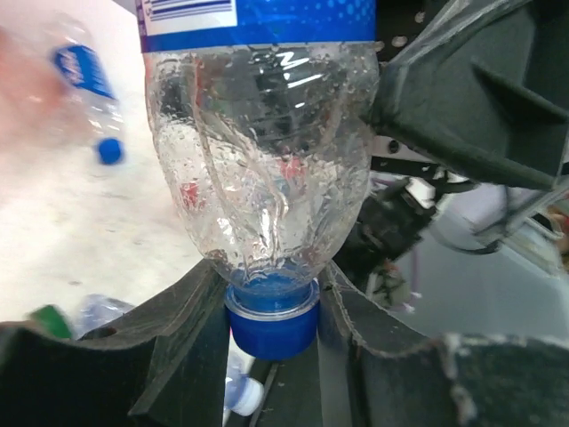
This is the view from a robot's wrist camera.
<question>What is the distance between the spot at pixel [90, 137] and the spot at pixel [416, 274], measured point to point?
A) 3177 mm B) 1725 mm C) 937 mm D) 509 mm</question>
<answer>D</answer>
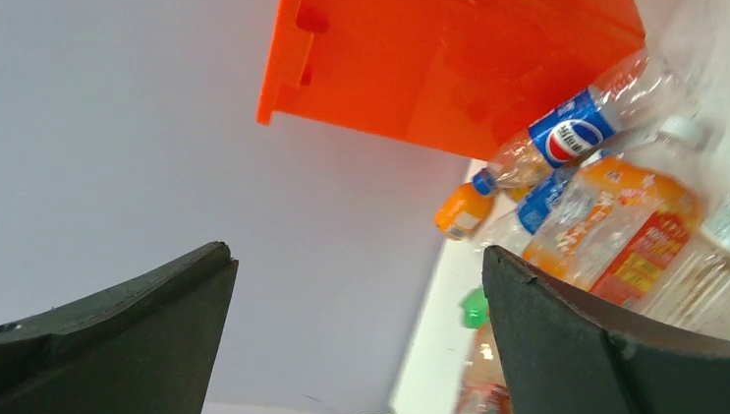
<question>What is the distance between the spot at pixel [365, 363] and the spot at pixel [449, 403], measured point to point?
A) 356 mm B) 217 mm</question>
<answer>B</answer>
